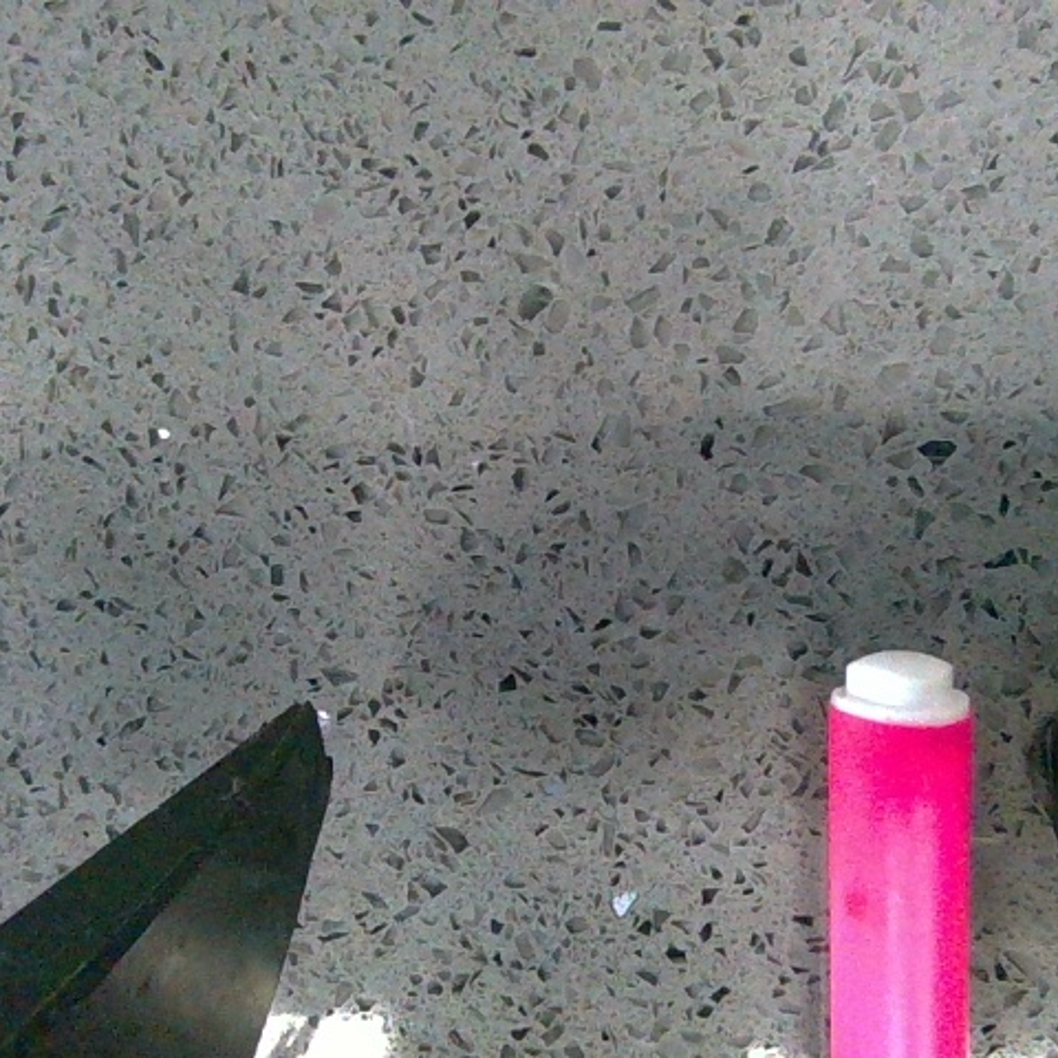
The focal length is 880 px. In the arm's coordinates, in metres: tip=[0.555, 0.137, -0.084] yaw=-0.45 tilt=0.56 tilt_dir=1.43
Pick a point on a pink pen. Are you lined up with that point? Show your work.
Pink pen: pixel (898, 721)
Where the gripper would land: (674, 723)
Offset right in the picture: about 0.025 m
Offset up in the picture: about 0.003 m
Picture right, in the arm's axes = (cos(yaw), sin(yaw)) = (cos(-0.45), sin(-0.45)) = (0.900, -0.435)
Picture up, in the arm's axes = (-sin(yaw), cos(yaw)) = (0.435, 0.900)
Move = offset right * picture right + offset up * picture up = 0.025 * (0.900, -0.435) + 0.003 * (0.435, 0.900) = (0.024, -0.008) m
Target = tip + move = (0.555, 0.137) + (0.024, -0.008) = (0.579, 0.129) m
Length of the move = sqrt(0.024^2 + (-0.008)^2) = 0.025 m
Lined up (within 0.02 m)? 0.025 >= 0.02, so no
